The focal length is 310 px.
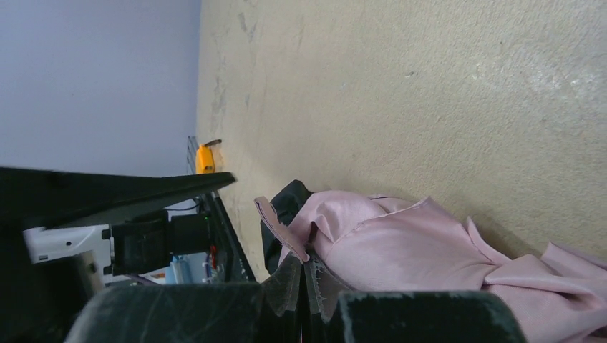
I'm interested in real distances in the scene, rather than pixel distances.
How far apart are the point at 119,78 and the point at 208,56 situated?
0.20 m

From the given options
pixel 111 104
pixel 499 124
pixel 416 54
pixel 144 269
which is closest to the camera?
pixel 499 124

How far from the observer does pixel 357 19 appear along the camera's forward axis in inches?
6.92

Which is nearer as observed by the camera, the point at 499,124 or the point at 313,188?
the point at 499,124

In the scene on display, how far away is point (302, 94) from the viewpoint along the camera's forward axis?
23.7 centimetres

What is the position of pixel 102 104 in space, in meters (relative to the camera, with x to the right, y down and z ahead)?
(-0.407, -0.140, 0.607)

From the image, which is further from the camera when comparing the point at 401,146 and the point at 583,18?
the point at 401,146

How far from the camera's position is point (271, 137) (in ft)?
0.97

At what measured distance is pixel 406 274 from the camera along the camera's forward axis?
0.363ft

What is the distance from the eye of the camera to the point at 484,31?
112 millimetres

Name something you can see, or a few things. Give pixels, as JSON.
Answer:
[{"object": "pink strap", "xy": [279, 228]}]

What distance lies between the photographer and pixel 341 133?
0.20m

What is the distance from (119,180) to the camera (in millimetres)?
136

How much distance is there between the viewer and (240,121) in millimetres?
384

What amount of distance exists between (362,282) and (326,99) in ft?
0.42

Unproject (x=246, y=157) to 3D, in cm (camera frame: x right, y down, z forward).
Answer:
(-7.3, -2.1, 36.6)

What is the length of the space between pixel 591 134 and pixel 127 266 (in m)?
0.48
